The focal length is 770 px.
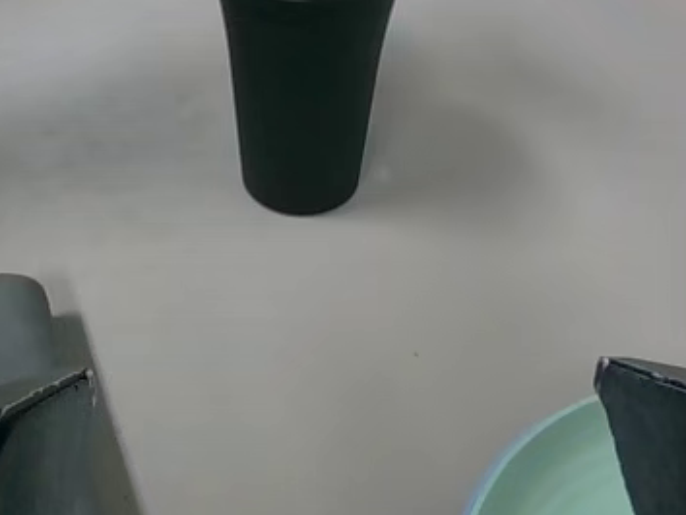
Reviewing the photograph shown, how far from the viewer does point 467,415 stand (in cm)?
30.4

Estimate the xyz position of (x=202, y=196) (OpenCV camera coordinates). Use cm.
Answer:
(-7.3, -3.1, 39.4)

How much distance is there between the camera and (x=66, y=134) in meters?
0.427

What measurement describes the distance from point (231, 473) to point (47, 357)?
0.084m

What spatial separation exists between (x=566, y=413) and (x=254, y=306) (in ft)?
0.453

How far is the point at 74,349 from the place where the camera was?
0.316 metres

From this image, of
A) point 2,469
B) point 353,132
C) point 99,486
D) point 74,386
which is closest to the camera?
point 2,469

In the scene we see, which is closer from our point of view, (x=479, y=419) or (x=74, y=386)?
(x=74, y=386)

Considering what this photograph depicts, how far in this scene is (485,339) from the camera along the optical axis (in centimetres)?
33.4

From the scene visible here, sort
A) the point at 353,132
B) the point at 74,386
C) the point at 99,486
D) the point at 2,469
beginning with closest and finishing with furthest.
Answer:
the point at 2,469 < the point at 74,386 < the point at 99,486 < the point at 353,132

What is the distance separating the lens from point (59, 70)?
1.548ft

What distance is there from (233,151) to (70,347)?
0.155 meters

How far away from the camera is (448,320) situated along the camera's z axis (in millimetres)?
341

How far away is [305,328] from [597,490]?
0.435 feet

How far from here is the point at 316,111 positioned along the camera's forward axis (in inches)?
14.07

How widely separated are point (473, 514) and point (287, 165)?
0.193m

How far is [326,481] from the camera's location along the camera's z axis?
0.278 m

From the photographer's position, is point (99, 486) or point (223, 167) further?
point (223, 167)

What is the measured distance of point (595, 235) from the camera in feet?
1.277

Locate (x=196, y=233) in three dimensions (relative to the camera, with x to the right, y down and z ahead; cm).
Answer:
(-7.2, -1.2, 37.4)

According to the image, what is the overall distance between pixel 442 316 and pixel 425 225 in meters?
0.060

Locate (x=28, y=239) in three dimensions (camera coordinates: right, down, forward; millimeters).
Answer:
(-155, -9, 364)
